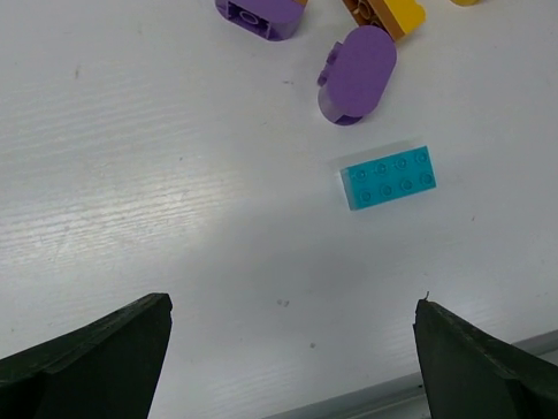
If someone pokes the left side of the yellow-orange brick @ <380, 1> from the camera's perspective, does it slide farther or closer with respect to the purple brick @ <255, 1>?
farther
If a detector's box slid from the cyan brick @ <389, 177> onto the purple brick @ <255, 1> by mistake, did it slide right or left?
left
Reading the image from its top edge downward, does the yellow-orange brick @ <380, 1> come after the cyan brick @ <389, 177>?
no
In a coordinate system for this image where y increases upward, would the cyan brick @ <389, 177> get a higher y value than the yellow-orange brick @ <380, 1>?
no
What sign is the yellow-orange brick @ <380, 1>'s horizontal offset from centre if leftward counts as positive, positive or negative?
negative
